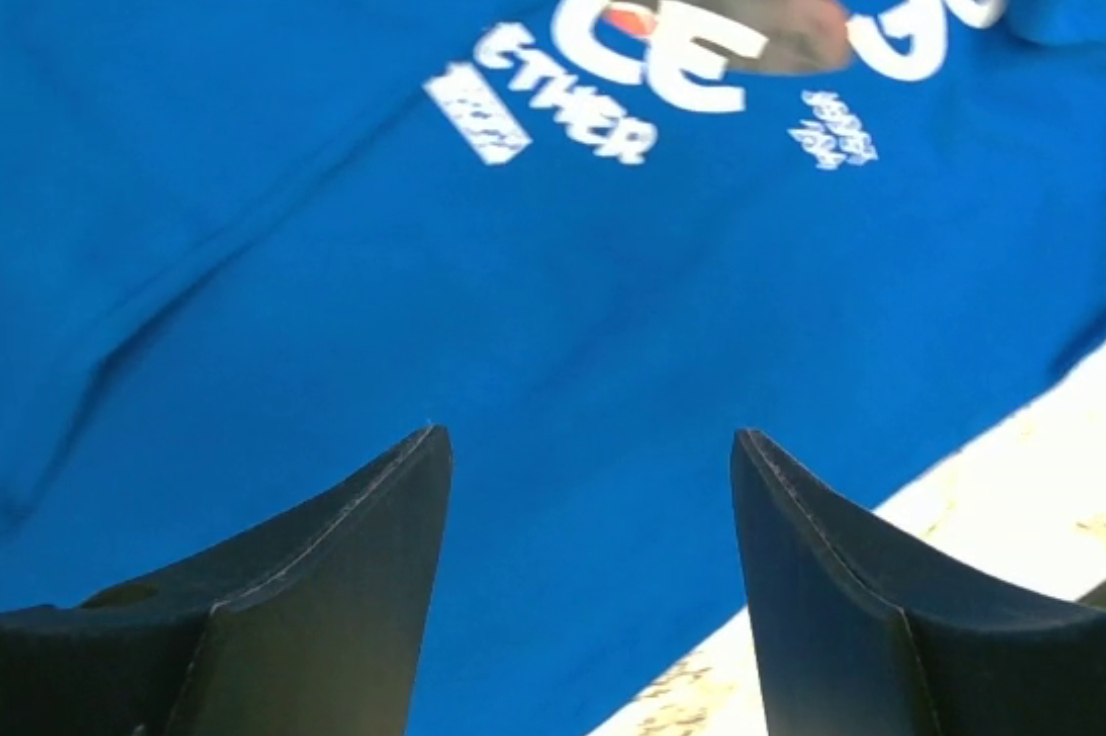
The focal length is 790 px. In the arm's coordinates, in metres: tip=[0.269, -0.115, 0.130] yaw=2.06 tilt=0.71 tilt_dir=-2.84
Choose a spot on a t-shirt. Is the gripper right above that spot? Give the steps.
T-shirt: at (832, 156)
Where the gripper would land: (550, 342)
Offset right in the picture: about 0.093 m
Offset up in the picture: about 0.060 m
Picture right, in the arm's axes = (cos(yaw), sin(yaw)) = (cos(2.06), sin(2.06)) = (-0.470, 0.883)
Picture up, in the arm's axes = (-sin(yaw), cos(yaw)) = (-0.883, -0.470)
Move = offset right * picture right + offset up * picture up = 0.093 * (-0.470, 0.883) + 0.060 * (-0.883, -0.470) = (-0.097, 0.054) m
New position = tip + move = (0.269, -0.115) + (-0.097, 0.054) = (0.172, -0.061) m
Distance to move = sqrt((-0.097)^2 + 0.054^2) = 0.111 m
Lined up (within 0.02 m)? 0.111 >= 0.02, so no
